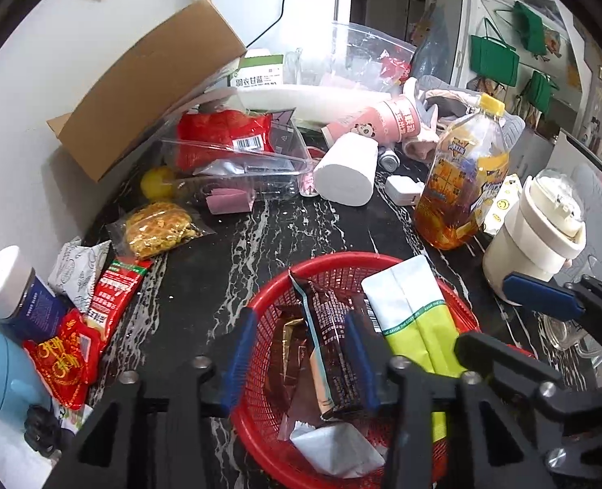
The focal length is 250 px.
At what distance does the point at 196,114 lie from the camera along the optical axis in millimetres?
306

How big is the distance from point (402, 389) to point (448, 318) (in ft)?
0.328

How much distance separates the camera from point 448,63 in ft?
4.093

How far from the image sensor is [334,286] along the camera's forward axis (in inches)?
7.62

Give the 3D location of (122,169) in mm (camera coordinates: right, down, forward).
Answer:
(-356, -152, 389)

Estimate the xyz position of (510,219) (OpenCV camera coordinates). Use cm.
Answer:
(23.1, -2.9, 20.3)

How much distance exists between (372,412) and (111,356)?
0.227 metres

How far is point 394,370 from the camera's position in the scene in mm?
71

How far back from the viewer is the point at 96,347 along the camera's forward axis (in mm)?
145

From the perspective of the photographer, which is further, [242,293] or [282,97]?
[282,97]

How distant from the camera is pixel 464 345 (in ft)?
0.267

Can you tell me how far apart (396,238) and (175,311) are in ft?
0.866

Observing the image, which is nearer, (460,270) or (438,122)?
(460,270)

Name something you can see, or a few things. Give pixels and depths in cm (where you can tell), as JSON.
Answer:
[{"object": "green-and-white pouch", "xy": [416, 312], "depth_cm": 14.8}, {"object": "red mesh basket", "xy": [339, 258]}, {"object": "cardboard box", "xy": [148, 85], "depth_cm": 17.9}, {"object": "brown chocolate packet", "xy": [327, 341], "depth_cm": 12.8}, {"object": "paper roll", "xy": [345, 170], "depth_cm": 30.3}, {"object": "waffle packet", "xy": [156, 227], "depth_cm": 25.1}]

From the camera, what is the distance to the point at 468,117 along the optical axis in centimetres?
20.6

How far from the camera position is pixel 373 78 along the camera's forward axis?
42.0 centimetres

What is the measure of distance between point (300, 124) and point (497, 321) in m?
0.490
